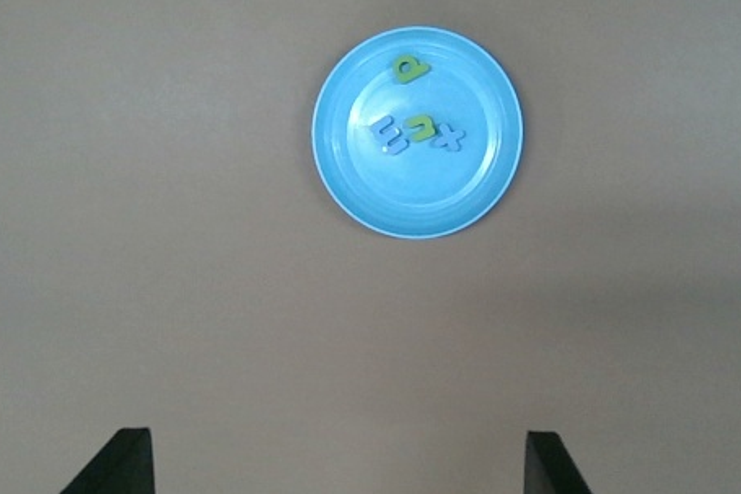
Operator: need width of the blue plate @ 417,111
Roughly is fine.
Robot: 20 cm
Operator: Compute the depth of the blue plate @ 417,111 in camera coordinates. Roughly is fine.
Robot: 61 cm
